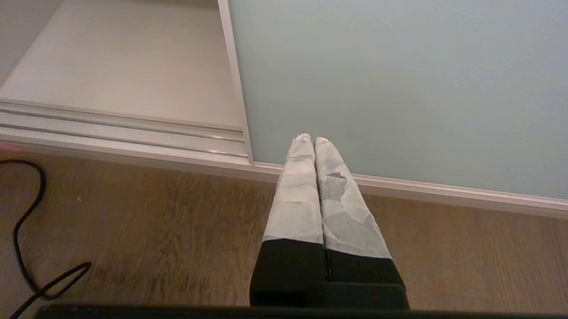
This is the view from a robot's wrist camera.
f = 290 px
What's the distance to the point at [438, 196] from the camera position? In inches, please. Format: JSON
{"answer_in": 28.3}

Compute the norm of the vector from the point at [498, 68] to the point at [383, 49]. In inches, please. Format: JSON
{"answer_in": 6.1}

What distance is the point at [115, 80] from the camera at? In inches, please. Format: JSON
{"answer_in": 30.3}

Is it more than 30 in from the camera to the point at [498, 68]? Format: JSON
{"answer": false}

In terms of distance to the camera, which is greater: the point at [343, 145] or the point at [162, 91]? Format: JSON
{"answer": "point at [162, 91]"}

how far between the point at [343, 145] and the point at [438, 196]
In inches, please. Format: JSON
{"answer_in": 13.3}

What's the spatial distance between the point at [162, 91] and the point at [48, 192]? In inches, please. Format: JSON
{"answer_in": 14.8}

